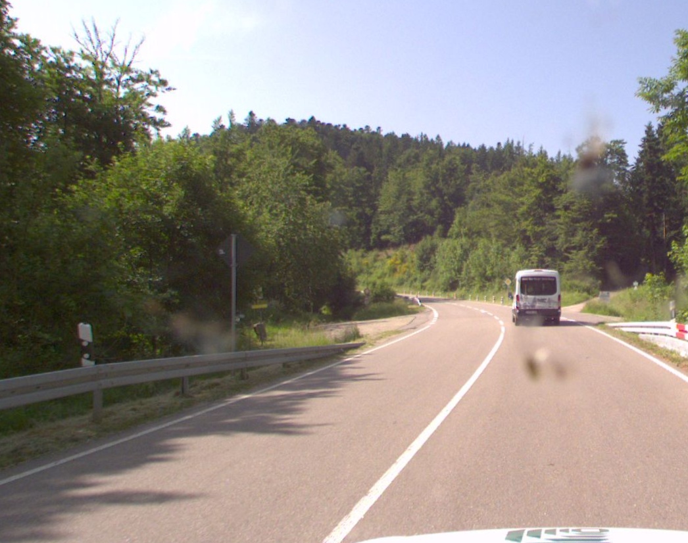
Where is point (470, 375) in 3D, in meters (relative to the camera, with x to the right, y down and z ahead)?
(2.29, 1.87, 11.44)

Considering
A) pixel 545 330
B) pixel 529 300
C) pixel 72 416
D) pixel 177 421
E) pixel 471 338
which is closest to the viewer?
pixel 177 421

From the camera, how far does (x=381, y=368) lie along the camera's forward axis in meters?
13.8

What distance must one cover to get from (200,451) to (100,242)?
8.64 meters

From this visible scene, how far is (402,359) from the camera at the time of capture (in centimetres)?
1555

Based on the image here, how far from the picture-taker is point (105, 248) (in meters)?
15.1

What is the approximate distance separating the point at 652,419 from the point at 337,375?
761 cm

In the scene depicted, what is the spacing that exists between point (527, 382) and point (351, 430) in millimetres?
3892

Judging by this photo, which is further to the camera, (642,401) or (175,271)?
(175,271)

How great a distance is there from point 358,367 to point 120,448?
7.08 metres

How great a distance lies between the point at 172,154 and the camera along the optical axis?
2893 cm

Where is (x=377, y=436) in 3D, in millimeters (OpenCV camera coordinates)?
(400, 1747, 7029)

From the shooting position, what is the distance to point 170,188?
2746 cm

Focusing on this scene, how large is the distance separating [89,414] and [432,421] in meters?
5.45

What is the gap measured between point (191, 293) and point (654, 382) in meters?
20.4

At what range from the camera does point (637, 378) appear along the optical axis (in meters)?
9.79

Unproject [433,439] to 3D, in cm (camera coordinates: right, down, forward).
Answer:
(96, 177, 684)

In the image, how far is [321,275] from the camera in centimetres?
5863

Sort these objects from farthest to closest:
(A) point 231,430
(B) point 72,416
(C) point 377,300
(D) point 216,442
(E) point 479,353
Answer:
1. (C) point 377,300
2. (E) point 479,353
3. (B) point 72,416
4. (A) point 231,430
5. (D) point 216,442

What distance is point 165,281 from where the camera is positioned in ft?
86.7

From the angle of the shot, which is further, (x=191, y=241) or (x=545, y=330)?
(x=191, y=241)

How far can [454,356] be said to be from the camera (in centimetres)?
1526
